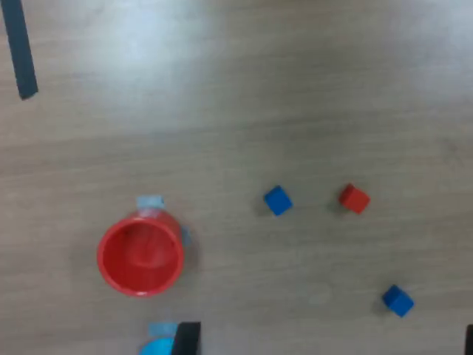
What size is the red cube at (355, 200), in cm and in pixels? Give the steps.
True size ≈ 3.2 cm
Edge pixels: (343, 192), (365, 206)
Apparent size = √((365 − 343)² + (206 − 192)²) = 26 px
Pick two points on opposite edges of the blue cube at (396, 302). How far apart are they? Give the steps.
True size ≈ 2.8 cm
Edge pixels: (390, 309), (405, 293)
Apparent size = √((405 − 390)² + (309 − 293)²) = 22 px
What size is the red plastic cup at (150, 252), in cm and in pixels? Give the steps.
True size ≈ 9.4 cm
Edge pixels: (98, 258), (182, 249)
Apparent size = √((182 − 98)² + (258 − 249)²) = 84 px
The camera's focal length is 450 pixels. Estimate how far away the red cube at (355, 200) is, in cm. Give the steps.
Depth = focal length × true size / apparent size = 450 × 3.2 / 26 = 55.4 cm
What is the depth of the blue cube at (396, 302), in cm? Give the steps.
Depth = focal length × true size / apparent size = 450 × 2.8 / 22 = 57.3 cm
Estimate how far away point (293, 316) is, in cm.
60.6
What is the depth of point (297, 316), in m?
0.61
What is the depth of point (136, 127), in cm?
55.0
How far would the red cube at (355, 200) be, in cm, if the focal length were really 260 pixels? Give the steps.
Depth = focal length × true size / apparent size = 260 × 3.2 / 26 = 32.0 cm
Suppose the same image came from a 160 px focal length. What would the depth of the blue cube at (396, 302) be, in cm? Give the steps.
Depth = focal length × true size / apparent size = 160 × 2.8 / 22 = 20.4 cm
